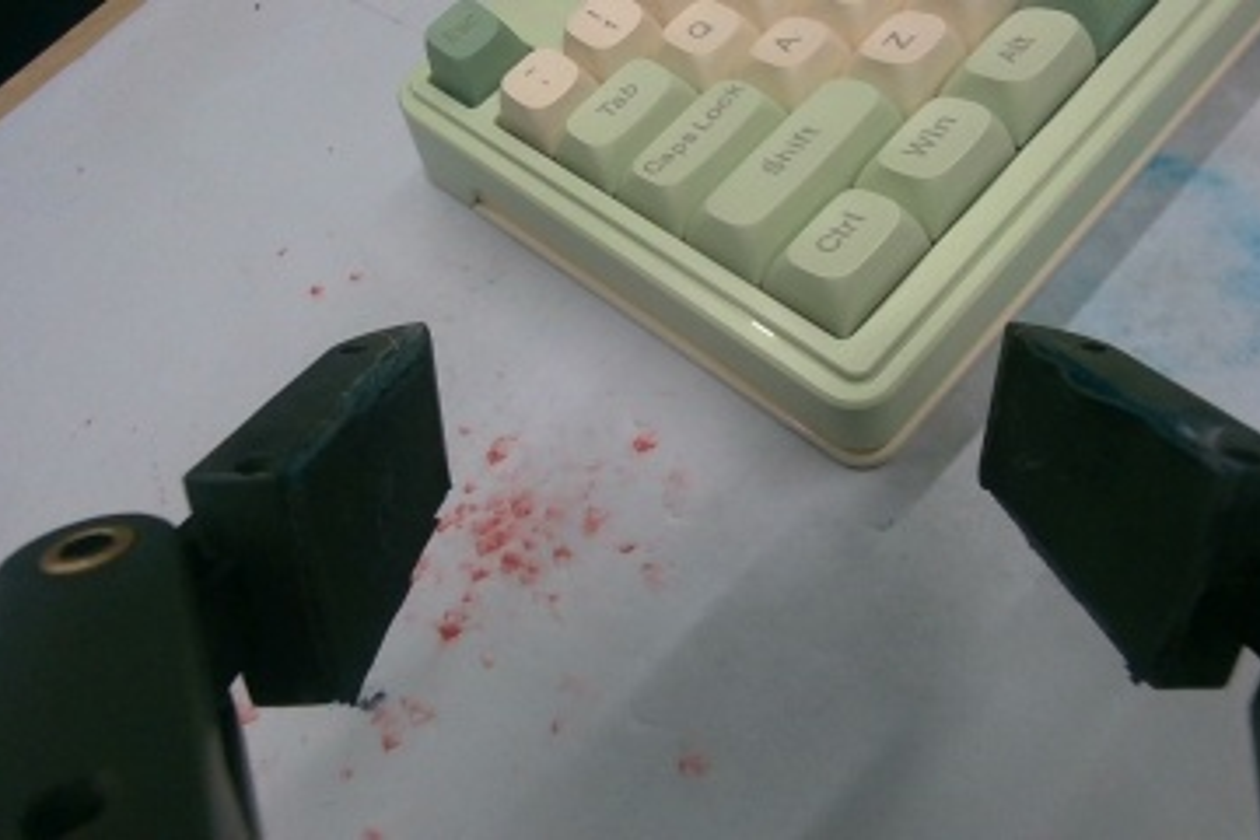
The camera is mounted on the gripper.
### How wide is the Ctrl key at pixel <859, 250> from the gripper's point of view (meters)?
about 0.02 meters

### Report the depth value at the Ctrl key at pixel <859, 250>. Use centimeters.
about 12 centimeters

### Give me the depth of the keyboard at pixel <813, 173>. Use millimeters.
about 128 millimeters

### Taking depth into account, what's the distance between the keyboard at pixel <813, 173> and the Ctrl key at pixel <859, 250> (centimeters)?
about 2 centimeters

